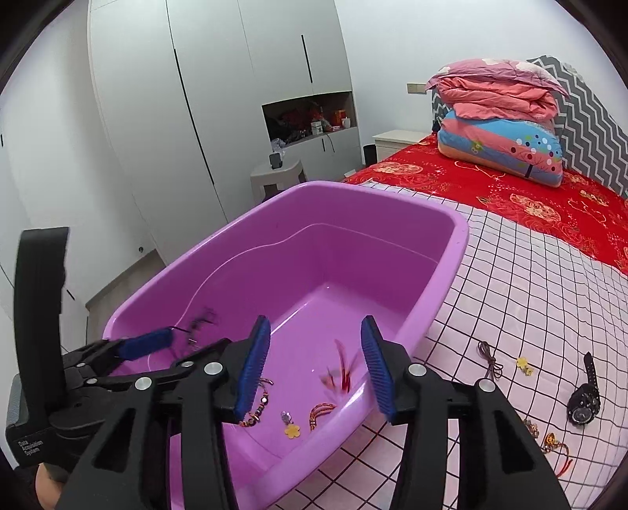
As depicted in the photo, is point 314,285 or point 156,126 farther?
point 156,126

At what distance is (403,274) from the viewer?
0.310 m

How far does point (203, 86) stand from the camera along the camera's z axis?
1.041 metres

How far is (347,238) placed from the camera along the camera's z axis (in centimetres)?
35.3

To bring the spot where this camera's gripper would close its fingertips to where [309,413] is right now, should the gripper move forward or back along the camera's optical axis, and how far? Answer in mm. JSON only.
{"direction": "forward", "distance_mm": 139}

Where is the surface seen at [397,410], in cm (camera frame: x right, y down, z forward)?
(2.6, 4.6, 6.4)

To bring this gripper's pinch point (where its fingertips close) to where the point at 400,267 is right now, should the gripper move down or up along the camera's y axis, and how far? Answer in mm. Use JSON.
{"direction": "up", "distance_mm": 37}

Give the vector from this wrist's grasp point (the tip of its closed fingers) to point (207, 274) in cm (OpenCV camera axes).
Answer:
(-13.7, -2.7, 15.0)

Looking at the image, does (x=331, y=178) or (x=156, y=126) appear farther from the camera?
(x=331, y=178)

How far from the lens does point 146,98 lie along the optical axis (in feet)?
2.767

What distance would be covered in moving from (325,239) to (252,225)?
4.83 inches

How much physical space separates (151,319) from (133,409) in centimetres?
22.6

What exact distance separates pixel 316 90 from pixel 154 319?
2.055 m

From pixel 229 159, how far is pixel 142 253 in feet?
3.728

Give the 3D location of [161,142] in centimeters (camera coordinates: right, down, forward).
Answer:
(-89.4, -72.6, 104.6)

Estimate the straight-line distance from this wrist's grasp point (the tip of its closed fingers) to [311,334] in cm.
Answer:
24.5

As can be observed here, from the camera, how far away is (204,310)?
28.8 cm

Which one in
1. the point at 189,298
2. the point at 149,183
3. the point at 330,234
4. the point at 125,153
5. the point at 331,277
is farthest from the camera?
the point at 149,183

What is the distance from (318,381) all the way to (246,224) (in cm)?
23.0

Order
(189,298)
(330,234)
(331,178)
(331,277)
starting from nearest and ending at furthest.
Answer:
(189,298)
(330,234)
(331,277)
(331,178)

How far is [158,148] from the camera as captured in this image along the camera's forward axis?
105.1 cm

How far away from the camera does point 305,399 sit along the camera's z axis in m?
0.285

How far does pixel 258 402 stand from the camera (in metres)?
0.287

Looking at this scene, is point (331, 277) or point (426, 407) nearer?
point (426, 407)

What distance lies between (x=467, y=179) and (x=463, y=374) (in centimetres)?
78.6

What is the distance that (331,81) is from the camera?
1641 mm

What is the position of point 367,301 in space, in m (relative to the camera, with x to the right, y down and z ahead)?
(0.084, 0.055, 0.385)
